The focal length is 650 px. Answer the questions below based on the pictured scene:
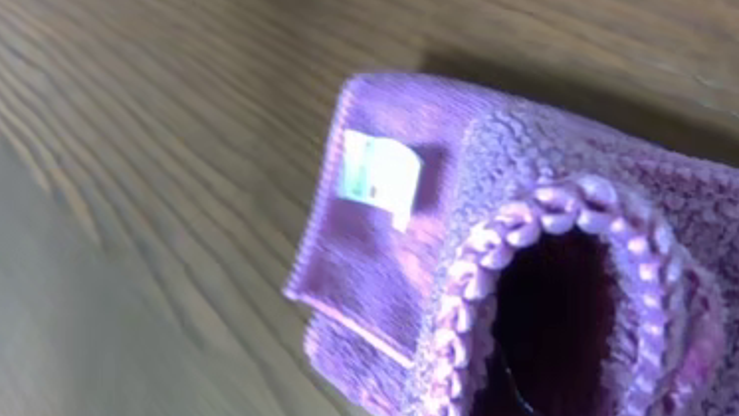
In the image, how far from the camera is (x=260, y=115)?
0.850 feet

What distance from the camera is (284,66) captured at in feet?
0.83

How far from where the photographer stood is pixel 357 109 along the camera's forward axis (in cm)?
18.3

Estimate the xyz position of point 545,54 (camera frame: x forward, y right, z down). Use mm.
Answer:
(182, 51, -44)

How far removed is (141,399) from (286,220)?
118 mm

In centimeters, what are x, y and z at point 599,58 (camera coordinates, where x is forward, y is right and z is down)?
(17.2, 6.3, -4.1)

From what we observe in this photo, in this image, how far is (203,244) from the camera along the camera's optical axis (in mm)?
275

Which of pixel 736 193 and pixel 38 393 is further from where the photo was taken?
pixel 38 393

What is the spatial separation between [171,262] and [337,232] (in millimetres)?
126

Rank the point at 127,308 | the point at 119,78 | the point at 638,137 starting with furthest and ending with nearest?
the point at 119,78, the point at 127,308, the point at 638,137

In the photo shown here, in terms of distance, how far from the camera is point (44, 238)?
14.34 inches

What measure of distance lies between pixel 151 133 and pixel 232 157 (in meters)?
0.06

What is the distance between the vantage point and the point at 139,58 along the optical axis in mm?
319

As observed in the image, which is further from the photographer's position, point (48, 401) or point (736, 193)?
point (48, 401)

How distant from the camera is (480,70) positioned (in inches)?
7.71

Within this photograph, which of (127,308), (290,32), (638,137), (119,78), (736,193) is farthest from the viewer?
(119,78)

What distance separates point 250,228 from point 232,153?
0.03m

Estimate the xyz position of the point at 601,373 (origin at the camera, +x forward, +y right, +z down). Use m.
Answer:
(0.077, 0.029, 0.021)

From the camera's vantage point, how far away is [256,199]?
256mm

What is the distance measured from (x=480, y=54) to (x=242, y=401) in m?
0.16

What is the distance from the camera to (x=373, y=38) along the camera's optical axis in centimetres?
22.5

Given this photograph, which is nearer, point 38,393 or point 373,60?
point 373,60

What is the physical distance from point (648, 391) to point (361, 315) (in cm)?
11.8
